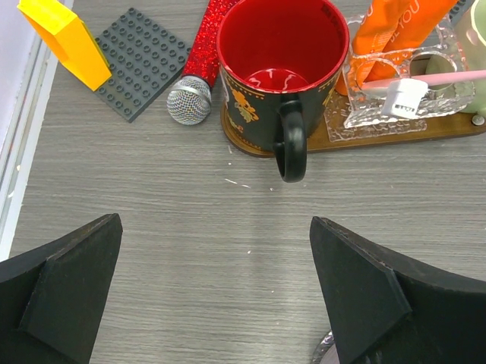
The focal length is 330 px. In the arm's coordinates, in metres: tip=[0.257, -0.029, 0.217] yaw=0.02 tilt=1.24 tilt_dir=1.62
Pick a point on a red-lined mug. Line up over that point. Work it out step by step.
Red-lined mug: pixel (283, 37)
Where the gripper would land: (232, 271)
Offset right in the picture ≈ 0.058 m
Offset up in the picture ≈ 0.208 m
Picture right, in the arm's axes = (cos(yaw), sin(yaw)) = (cos(0.02), sin(0.02)) = (1.000, 0.020)
Picture up, in the arm's axes = (-sin(yaw), cos(yaw)) = (-0.020, 1.000)
Move = offset right × picture right + offset up × picture up = 0.058 × (1.000, 0.020) + 0.208 × (-0.020, 1.000) = (0.054, 0.209) m
Target = tip + move = (0.257, -0.029) + (0.054, 0.209) = (0.311, 0.180) m
Length of the move = √(0.054² + 0.209²) = 0.216 m
Lined up already (within 0.02 m)? 0.216 ≥ 0.02, so no
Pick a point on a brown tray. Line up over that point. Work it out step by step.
Brown tray: pixel (453, 125)
Where the gripper would land: (232, 271)
Offset right in the picture ≈ 0.235 m
Offset up in the picture ≈ 0.139 m
Picture right, in the arm's axes = (cos(yaw), sin(yaw)) = (cos(0.02), sin(0.02)) = (1.000, 0.020)
Picture up, in the arm's axes = (-sin(yaw), cos(yaw)) = (-0.020, 1.000)
Move = offset right × picture right + offset up × picture up = 0.235 × (1.000, 0.020) + 0.139 × (-0.020, 1.000) = (0.232, 0.144) m
Target = tip + move = (0.257, -0.029) + (0.232, 0.144) = (0.489, 0.115) m
Length of the move = √(0.232² + 0.144²) = 0.273 m
Lined up already (within 0.02 m)? 0.273 ≥ 0.02, so no
